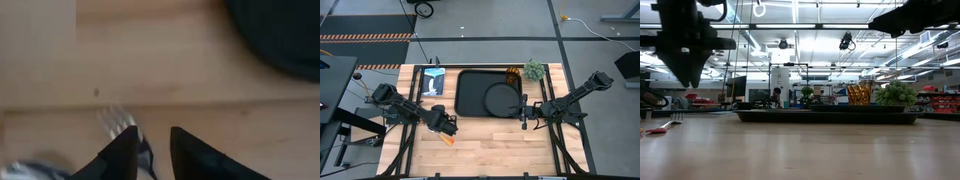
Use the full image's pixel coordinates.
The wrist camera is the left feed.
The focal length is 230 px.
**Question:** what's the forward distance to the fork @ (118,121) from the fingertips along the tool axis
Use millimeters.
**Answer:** The fork @ (118,121): 69 millimeters.

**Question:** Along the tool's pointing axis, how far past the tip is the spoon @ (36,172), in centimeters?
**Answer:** 5.5 centimeters forward.

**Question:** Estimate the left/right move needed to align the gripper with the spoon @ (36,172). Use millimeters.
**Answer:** Around 88 millimeters to the left.

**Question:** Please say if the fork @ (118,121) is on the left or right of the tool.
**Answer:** Left, that's it.

